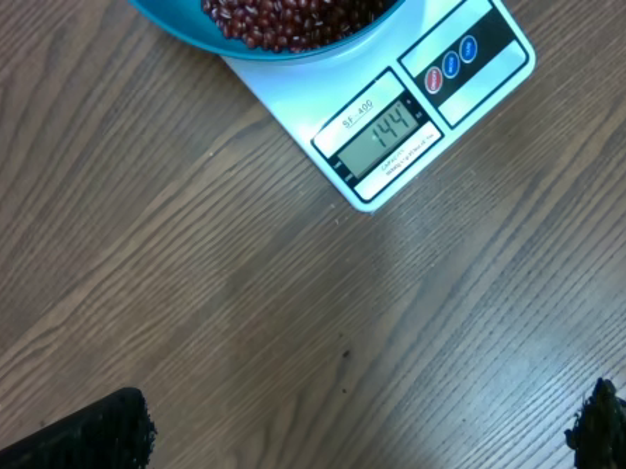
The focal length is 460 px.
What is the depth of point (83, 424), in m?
0.07
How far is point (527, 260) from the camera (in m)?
0.32
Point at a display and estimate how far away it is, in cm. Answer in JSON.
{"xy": [392, 127], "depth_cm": 28.9}
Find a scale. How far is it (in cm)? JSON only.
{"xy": [382, 98], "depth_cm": 28.5}
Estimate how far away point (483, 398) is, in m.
0.33
